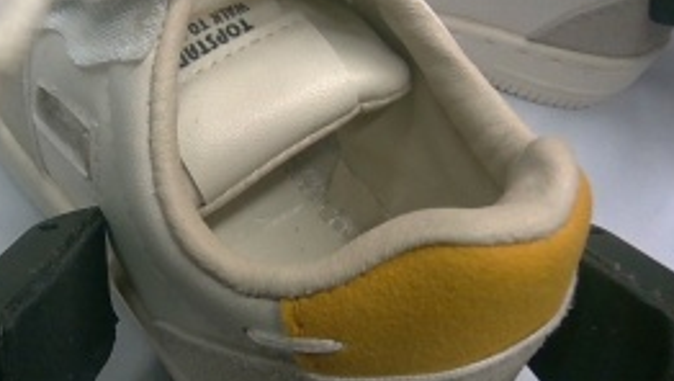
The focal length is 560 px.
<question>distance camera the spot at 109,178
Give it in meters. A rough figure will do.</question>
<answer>0.07 meters</answer>
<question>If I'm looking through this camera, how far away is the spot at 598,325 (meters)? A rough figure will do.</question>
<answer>0.08 meters</answer>
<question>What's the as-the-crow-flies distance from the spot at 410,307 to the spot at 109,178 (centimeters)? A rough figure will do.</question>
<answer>4 centimeters</answer>
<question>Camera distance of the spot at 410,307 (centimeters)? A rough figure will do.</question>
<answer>6 centimeters</answer>
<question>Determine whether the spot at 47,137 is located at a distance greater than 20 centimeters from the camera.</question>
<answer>No</answer>
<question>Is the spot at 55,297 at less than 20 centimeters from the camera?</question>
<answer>Yes</answer>
